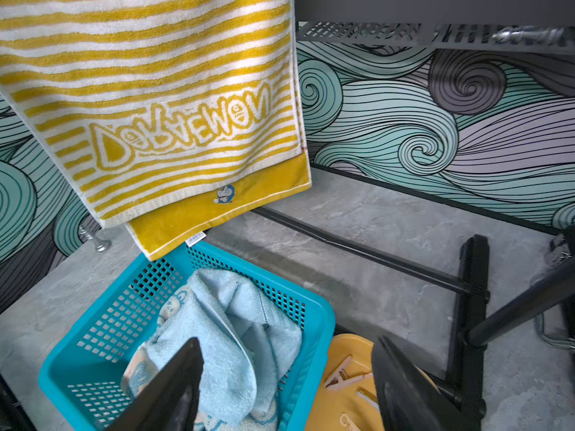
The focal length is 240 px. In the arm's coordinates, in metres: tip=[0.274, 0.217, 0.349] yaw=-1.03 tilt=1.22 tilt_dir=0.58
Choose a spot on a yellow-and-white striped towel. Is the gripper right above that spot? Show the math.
Yellow-and-white striped towel: pixel (150, 90)
Going straight down, the gripper lands at: (305, 420)
Gap right in the picture ≈ -0.165 m
Gap up in the picture ≈ 0.274 m
Picture right, in the arm's axes = (cos(yaw), sin(yaw)) = (cos(-1.03), sin(-1.03)) = (0.515, -0.857)
Picture up, in the arm's axes = (-sin(yaw), cos(yaw)) = (0.857, 0.515)
Move = gap right × picture right + gap up × picture up = -0.165 × (0.515, -0.857) + 0.274 × (0.857, 0.515) = (0.150, 0.283) m
Goal = tip + move = (0.274, 0.217) + (0.150, 0.283) = (0.424, 0.500) m
Length of the move = √(0.150² + 0.283²) = 0.320 m
Lined up (within 0.02 m)? 0.320 ≥ 0.02, so no
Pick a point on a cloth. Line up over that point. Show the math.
Cloth: pixel (220, 310)
Going straight down, the gripper lands at: (305, 420)
Gap right in the picture ≈ -0.118 m
Gap up in the picture ≈ 0.116 m
Picture right, in the arm's axes = (cos(yaw), sin(yaw)) = (cos(-1.03), sin(-1.03)) = (0.515, -0.857)
Picture up, in the arm's axes = (-sin(yaw), cos(yaw)) = (0.857, 0.515)
Move = gap right × picture right + gap up × picture up = -0.118 × (0.515, -0.857) + 0.116 × (0.857, 0.515) = (0.039, 0.161) m
Goal = tip + move = (0.274, 0.217) + (0.039, 0.161) = (0.313, 0.378) m
Length of the move = √(0.039² + 0.161²) = 0.166 m
Lined up before the move (within 0.02 m)? 0.166 ≥ 0.02, so no
